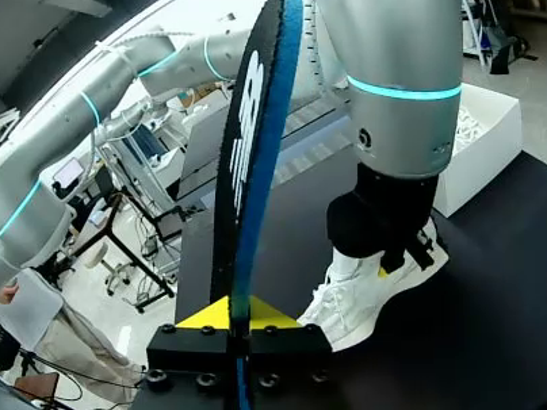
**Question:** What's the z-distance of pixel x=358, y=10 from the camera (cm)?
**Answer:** 14.9 cm.

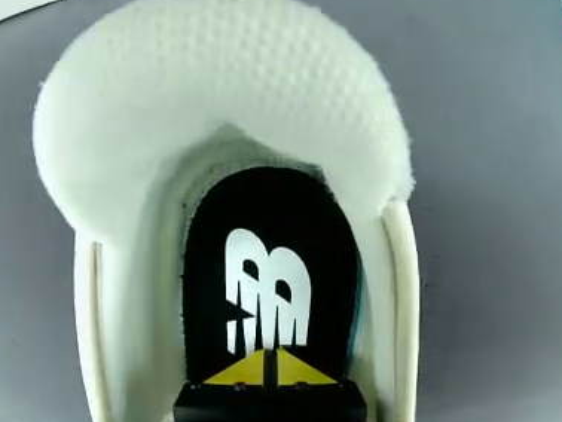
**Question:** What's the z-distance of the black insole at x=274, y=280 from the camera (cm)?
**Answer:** 11.7 cm.

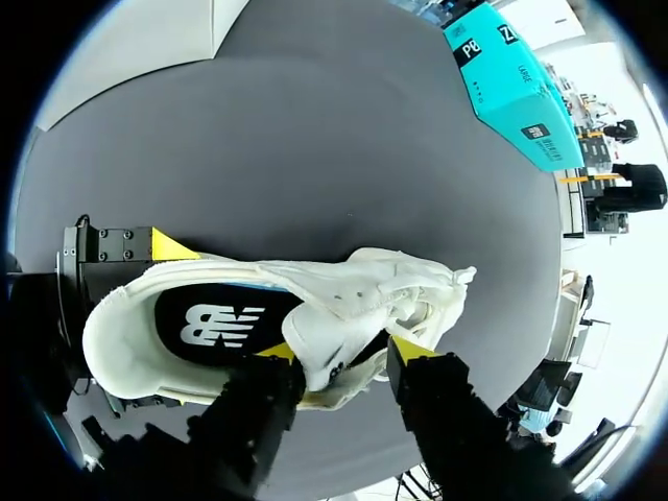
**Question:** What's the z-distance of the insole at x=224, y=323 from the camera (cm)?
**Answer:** 12.0 cm.

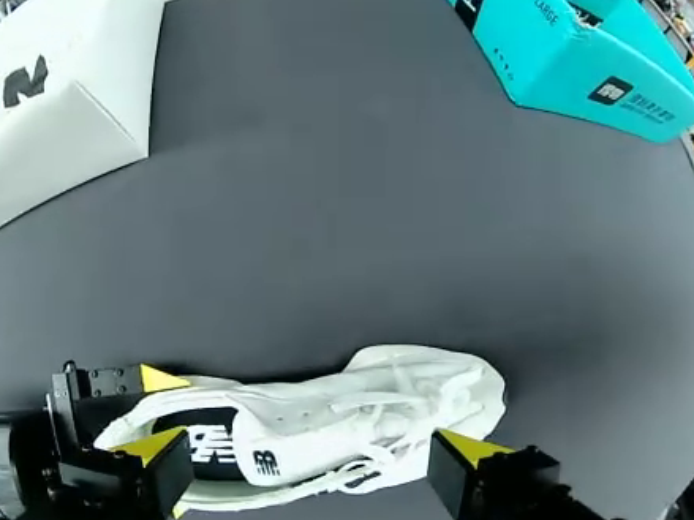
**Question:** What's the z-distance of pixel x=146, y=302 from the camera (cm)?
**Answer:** 25.1 cm.

